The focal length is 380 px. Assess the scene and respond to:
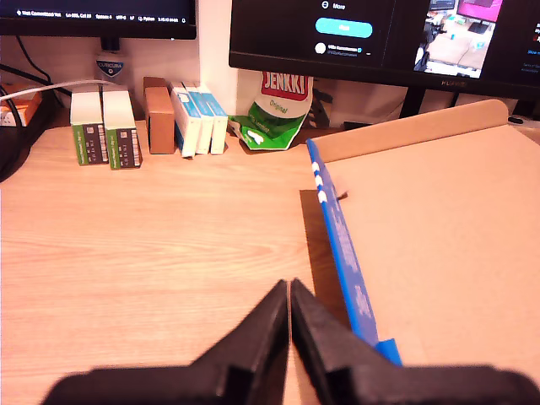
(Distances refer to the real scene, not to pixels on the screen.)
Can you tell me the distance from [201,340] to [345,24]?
370 millimetres

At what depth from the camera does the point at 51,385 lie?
219 millimetres

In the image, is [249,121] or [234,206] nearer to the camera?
[234,206]

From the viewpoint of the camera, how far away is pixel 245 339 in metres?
0.090

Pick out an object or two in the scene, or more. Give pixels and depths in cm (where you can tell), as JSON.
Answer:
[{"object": "lid", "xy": [439, 228]}, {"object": "desk", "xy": [153, 254], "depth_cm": 32.2}, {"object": "green bag", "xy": [275, 110], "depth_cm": 55.8}]

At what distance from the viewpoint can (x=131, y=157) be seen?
42.3 cm

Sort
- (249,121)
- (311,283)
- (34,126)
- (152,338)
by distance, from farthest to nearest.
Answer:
(249,121), (34,126), (311,283), (152,338)

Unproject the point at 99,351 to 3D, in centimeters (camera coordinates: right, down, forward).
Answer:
(-11.4, 8.9, 24.2)

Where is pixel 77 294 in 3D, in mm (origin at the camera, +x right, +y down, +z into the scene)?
(-146, 61, 278)

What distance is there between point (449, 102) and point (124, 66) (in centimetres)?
49.1

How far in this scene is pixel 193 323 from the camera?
267mm

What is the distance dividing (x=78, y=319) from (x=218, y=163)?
25.9 cm

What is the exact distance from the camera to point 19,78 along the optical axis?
50.0cm

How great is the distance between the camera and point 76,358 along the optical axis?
0.775 feet

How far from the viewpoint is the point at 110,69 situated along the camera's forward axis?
0.523 metres

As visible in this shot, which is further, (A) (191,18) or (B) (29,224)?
(A) (191,18)

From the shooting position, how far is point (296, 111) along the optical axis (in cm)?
54.1

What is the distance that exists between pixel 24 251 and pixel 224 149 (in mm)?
266
